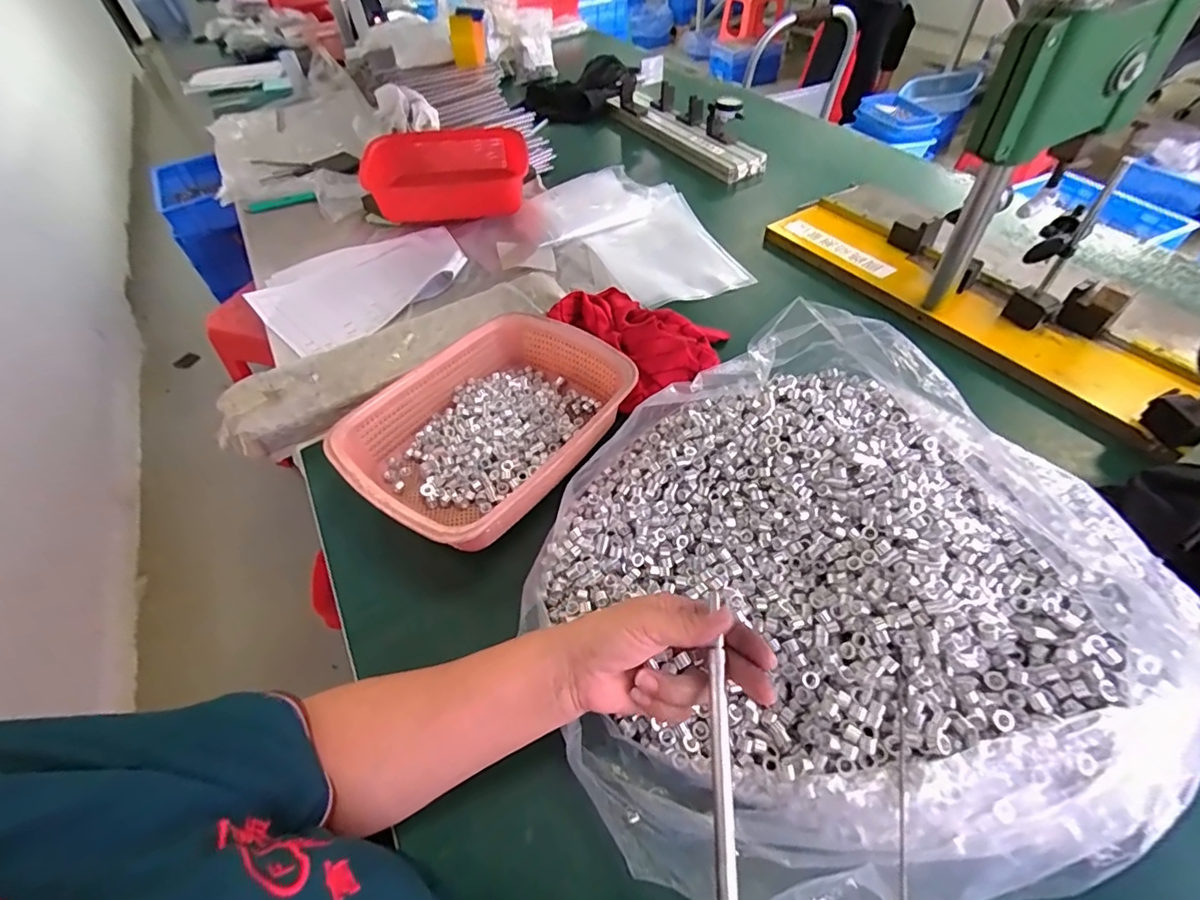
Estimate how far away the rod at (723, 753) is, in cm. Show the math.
Endpoints: (715, 641), (727, 899)
True size ≈ 16.0 cm
Size in pixels = √((727 − 715)² + (899 − 641)²) = 258 px
Focal length ≈ 510 px
Distance from the camera = focal length × true size / size in pixels = 510 × 16.0 / 258 = 31.6 cm
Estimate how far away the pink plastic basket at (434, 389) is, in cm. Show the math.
Endpoints: (385, 514), (579, 328)
True size ≈ 29.4 cm
Size in pixels = √((579 − 385)² + (514 − 328)²) = 269 px
Distance from the camera = focal length × true size / size in pixels = 510 × 29.4 / 269 = 55.7 cm
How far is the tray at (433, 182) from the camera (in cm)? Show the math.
Endpoints: (359, 181), (529, 166)
True size ≈ 32.6 cm
Size in pixels = √((529 − 359)² + (181 − 166)²) = 171 px
Distance from the camera = focal length × true size / size in pixels = 510 × 32.6 / 171 = 97.2 cm
